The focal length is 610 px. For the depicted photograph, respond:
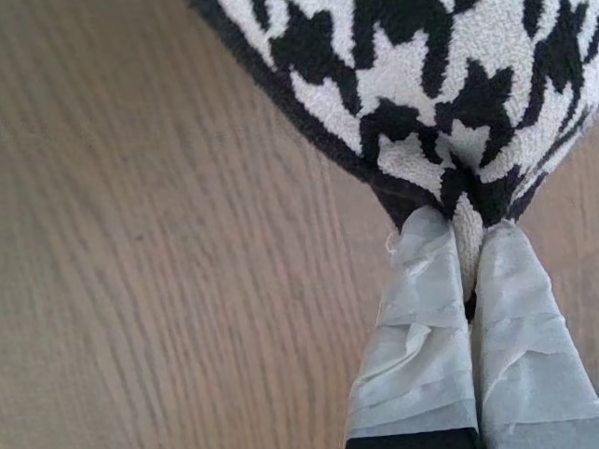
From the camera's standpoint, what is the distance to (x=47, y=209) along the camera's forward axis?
26.0 centimetres

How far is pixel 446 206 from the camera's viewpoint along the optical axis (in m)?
0.109

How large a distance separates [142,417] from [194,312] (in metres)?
0.054

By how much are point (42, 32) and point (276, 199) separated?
4.47 inches

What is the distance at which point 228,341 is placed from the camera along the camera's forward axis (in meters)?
0.300

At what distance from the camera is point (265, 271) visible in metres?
0.300

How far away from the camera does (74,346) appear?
0.274 m

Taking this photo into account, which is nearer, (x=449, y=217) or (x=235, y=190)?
(x=449, y=217)

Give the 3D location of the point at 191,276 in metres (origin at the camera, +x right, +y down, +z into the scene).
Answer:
(-0.048, 0.024, 0.287)

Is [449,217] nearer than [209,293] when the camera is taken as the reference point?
Yes

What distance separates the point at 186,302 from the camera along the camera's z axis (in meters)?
0.288

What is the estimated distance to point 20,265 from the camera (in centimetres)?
26.1

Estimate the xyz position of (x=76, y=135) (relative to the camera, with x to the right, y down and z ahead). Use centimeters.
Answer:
(-8.6, -3.5, 25.9)

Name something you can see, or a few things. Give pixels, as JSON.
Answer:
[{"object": "cushion", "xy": [446, 33]}]

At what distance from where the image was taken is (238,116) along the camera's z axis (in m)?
0.280

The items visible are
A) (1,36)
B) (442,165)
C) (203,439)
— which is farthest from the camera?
(203,439)

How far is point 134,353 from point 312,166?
118 mm
